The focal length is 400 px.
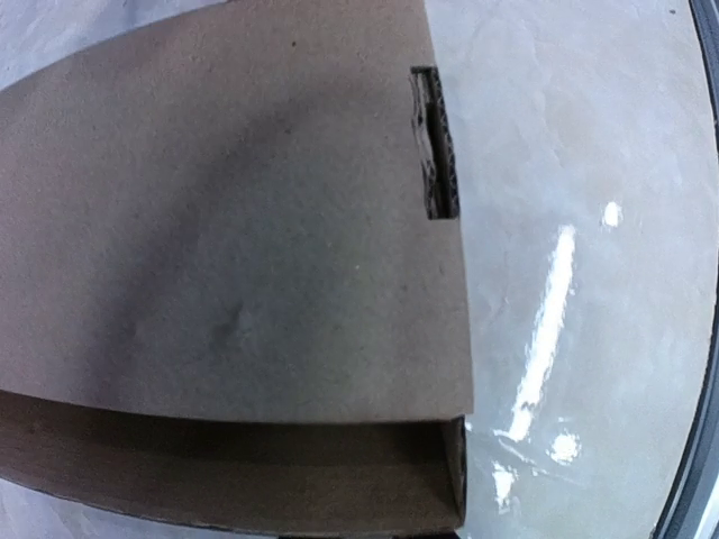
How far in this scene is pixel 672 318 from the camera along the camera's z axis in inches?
4.07

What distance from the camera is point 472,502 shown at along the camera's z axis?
10.0cm

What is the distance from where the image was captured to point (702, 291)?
0.340 feet

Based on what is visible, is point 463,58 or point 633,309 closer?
point 633,309

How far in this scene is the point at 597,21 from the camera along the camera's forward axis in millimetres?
127

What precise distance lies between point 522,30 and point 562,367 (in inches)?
4.95

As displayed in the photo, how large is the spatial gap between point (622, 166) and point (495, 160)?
49mm

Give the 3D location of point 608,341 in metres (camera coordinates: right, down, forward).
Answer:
(0.076, 0.022, 0.105)

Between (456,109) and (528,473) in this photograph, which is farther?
(456,109)

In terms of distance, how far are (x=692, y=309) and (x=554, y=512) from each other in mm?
83

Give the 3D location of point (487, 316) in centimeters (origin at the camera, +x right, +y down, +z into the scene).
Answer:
(3.6, 1.3, 11.0)

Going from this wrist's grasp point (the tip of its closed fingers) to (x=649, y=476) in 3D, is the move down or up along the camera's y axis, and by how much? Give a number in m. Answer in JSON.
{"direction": "down", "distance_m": 0.018}

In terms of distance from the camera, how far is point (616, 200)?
0.113m

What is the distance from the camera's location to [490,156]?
0.119 metres

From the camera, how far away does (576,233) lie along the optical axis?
0.368 feet

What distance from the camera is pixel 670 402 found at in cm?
9.8

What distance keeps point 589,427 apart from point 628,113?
11.3 cm

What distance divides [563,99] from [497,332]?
87mm

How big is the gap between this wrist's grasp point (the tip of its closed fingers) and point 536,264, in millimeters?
76

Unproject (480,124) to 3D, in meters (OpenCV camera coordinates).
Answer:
(0.040, -0.048, 0.122)

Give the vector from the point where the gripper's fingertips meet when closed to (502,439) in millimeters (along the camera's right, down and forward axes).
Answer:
(40, -2, 9)

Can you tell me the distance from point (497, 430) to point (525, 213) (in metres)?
0.066

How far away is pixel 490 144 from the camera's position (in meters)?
0.120
